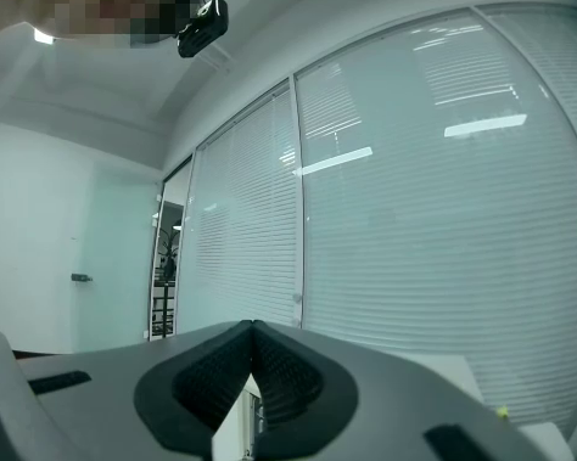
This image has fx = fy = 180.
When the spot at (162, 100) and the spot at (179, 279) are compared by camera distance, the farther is the spot at (162, 100).
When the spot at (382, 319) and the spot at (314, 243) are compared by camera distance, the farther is the spot at (314, 243).
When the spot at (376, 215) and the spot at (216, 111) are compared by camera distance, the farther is the spot at (216, 111).
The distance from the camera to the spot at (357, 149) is 64.8 centimetres.
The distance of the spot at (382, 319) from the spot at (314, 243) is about 33.5 centimetres.
